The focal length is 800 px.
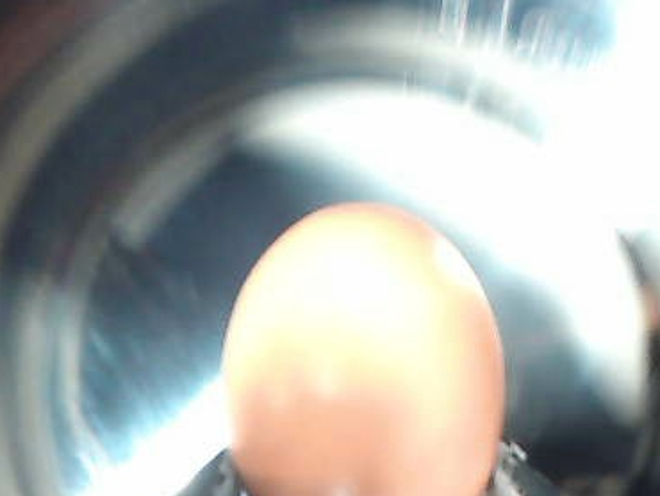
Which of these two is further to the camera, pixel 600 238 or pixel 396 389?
pixel 600 238

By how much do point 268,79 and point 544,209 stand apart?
0.063 meters

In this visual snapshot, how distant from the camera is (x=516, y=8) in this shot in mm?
151

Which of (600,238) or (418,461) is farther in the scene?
(600,238)

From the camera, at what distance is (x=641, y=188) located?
15.6cm

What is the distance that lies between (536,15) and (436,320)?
73mm

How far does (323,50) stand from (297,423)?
0.090 meters

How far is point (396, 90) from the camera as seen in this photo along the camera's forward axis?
17.1cm

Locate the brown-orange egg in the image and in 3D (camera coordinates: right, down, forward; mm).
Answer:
[364, 391], at (4, 18, 99)

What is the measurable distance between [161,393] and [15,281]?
0.124ft

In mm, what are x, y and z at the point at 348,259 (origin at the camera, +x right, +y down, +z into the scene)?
(3, 2, 109)

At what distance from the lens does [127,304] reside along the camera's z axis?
0.176 metres

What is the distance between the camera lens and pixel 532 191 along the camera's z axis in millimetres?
169

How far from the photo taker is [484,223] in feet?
0.557

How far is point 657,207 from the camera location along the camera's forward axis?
0.510 feet

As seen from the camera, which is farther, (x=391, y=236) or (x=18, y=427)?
(x=18, y=427)

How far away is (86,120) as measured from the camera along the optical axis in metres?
0.165

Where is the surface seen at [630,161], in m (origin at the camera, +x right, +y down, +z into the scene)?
(0.058, -0.017, 0.156)
